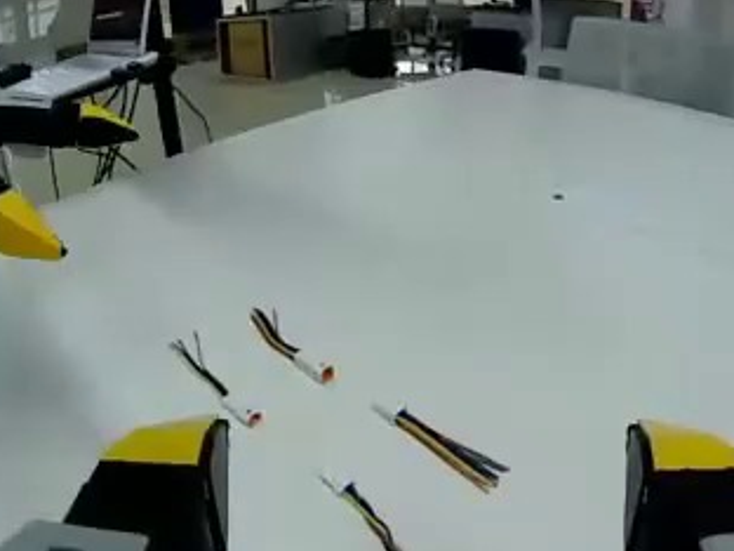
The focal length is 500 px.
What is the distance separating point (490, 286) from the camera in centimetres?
37.1

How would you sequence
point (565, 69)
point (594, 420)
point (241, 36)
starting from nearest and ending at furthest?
1. point (594, 420)
2. point (565, 69)
3. point (241, 36)

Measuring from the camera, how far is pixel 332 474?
0.790ft

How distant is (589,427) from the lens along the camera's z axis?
0.248 meters

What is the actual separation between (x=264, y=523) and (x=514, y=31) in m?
4.704

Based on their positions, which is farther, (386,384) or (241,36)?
(241,36)

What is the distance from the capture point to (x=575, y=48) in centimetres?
103.9

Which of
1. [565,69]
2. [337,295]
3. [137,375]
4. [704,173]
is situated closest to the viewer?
[137,375]

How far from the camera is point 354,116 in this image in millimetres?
799

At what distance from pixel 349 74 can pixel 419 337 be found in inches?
205.18

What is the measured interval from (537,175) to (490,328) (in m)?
0.289

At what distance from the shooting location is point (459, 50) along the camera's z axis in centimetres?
464.6

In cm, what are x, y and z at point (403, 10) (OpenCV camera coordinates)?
(36.7, -294.1, 497.4)

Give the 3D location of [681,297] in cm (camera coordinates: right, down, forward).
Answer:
(24.2, 2.4, 33.1)

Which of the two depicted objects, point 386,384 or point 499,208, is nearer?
point 386,384

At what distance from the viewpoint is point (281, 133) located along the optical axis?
2.448 ft

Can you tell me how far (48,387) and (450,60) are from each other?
5082 mm

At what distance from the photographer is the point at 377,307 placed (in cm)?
36.0

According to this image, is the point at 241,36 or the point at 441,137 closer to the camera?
the point at 441,137

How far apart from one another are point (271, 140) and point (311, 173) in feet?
0.534

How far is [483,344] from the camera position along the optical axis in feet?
1.034

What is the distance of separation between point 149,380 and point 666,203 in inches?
20.39

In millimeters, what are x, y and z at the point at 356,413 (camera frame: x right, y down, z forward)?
(-7, 79, 276)
